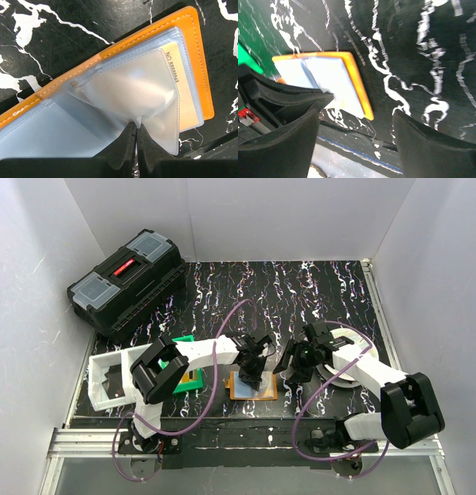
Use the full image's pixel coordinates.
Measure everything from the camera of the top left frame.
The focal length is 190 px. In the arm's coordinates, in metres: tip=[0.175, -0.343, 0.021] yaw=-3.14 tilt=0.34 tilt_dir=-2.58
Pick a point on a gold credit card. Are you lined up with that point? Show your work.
Gold credit card: at (186, 100)
Where the gripper would land: (133, 122)
Offset right in the image ≈ 0.038 m
Offset up in the image ≈ 0.024 m
Image right, in the arm's axes = (cos(yaw), sin(yaw)) = (cos(-3.14), sin(-3.14)) = (-1.000, -0.002)
Image up, in the arm's axes = (-sin(yaw), cos(yaw)) = (0.002, -1.000)
Move = offset right × image right + offset up × image up = 0.038 × (-1.000, -0.002) + 0.024 × (0.002, -1.000) = (-0.038, -0.024) m
Target = tip + move = (0.175, -0.343) + (-0.038, -0.024) = (0.137, -0.367) m
Distance to move = √((-0.038)² + (-0.024)²) = 0.045 m
Lined up (within 0.02 m)? 0.045 ≥ 0.02, so no
